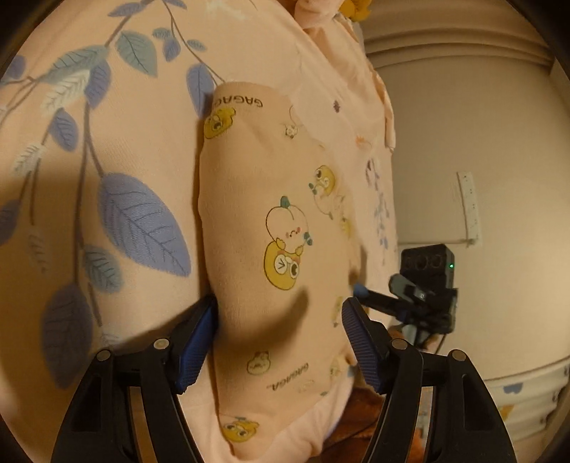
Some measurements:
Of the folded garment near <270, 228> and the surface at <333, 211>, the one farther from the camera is the surface at <333, 211>.
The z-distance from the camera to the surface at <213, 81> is eleven centimetres.
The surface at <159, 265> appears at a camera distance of nine centimetres.
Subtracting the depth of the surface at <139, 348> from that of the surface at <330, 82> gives twenty-five centimetres.
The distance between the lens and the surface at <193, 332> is eight centimetres.
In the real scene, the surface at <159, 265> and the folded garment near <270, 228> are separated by six centimetres, point to point.
